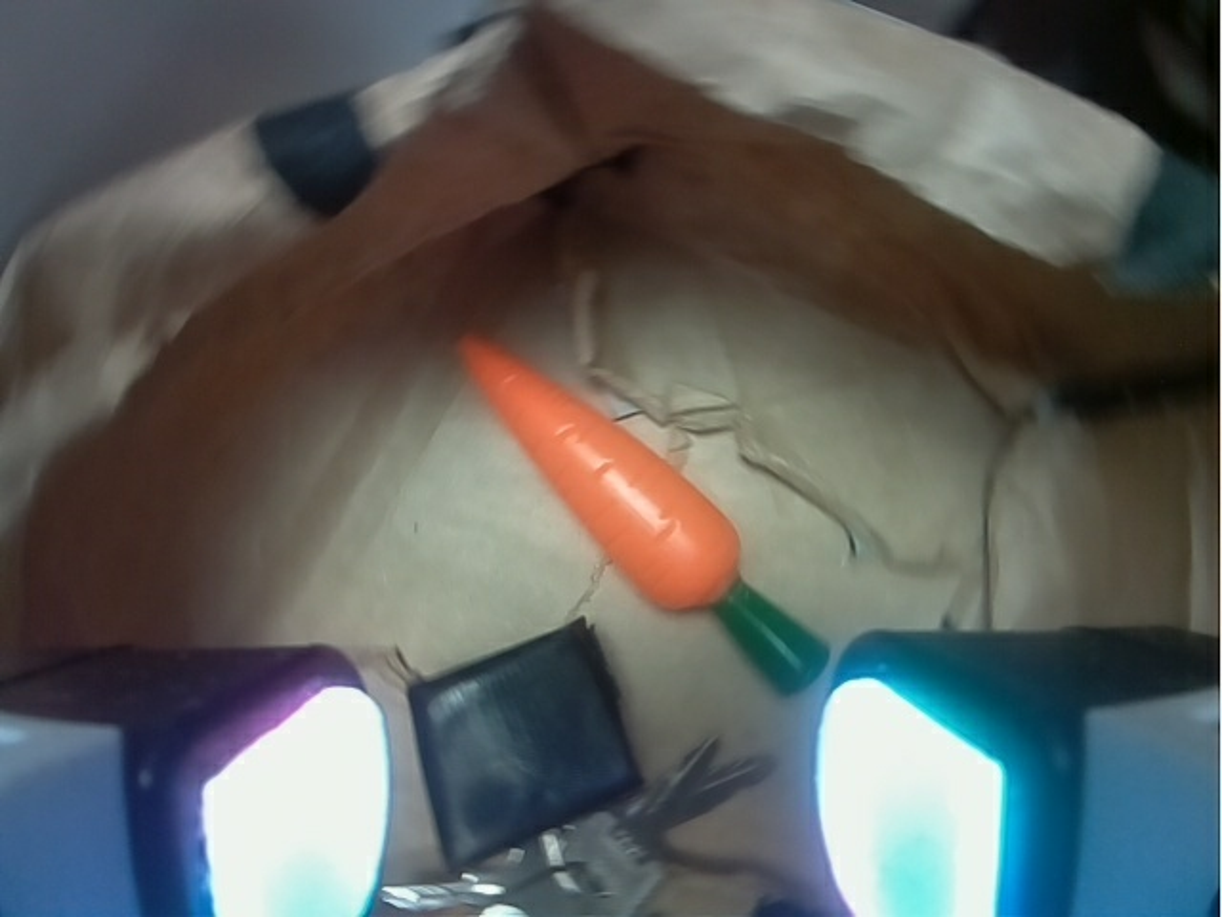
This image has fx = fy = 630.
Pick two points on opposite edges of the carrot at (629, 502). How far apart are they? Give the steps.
Actual span ≈ 13.6 cm
Endpoints: (465, 338), (808, 681)
Apparent span = √((808 - 465)² + (681 - 338)²) = 485 px
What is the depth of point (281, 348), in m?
0.158
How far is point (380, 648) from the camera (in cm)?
17.3
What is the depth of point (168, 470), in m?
0.144
